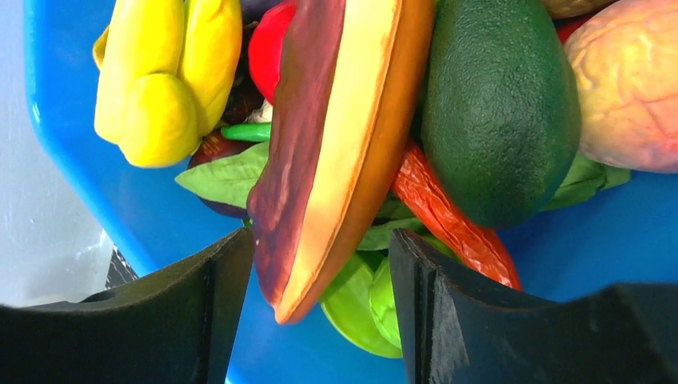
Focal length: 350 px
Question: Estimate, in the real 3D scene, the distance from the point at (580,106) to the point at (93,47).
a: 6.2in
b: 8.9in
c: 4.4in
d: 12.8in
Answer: d

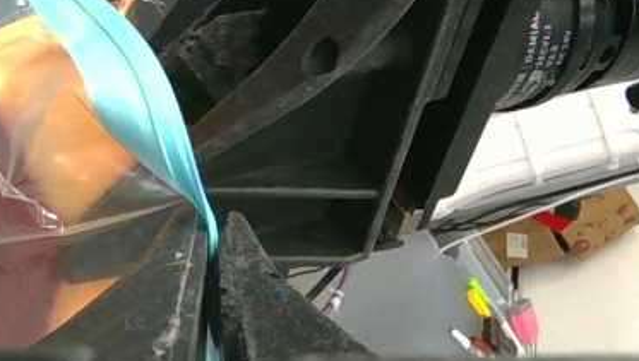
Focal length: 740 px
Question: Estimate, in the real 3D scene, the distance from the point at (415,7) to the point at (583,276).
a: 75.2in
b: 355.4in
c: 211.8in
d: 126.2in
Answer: d

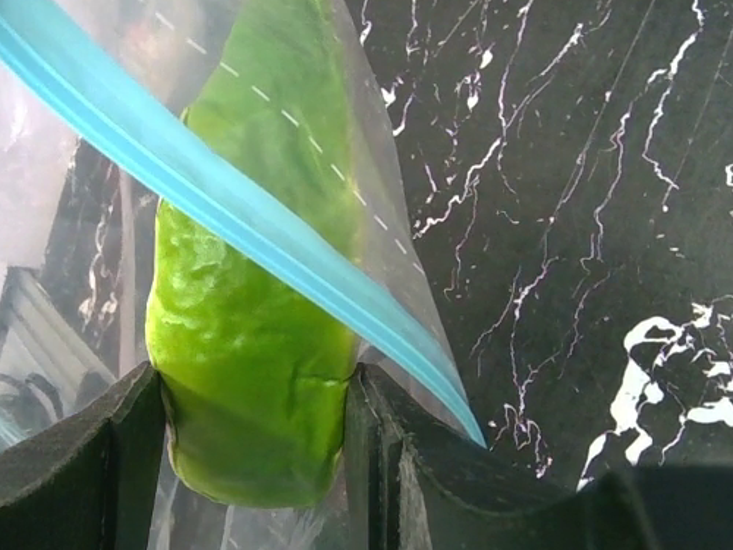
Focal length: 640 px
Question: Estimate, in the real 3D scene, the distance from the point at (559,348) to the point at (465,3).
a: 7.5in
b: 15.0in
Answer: a

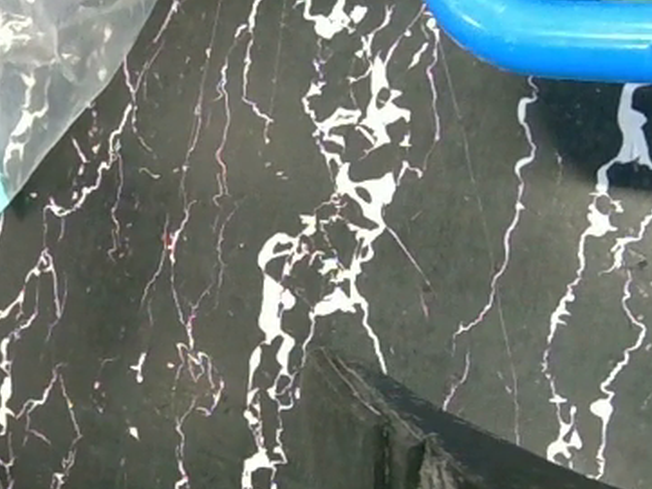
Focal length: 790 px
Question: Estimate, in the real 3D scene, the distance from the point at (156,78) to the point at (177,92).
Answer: 0.7in

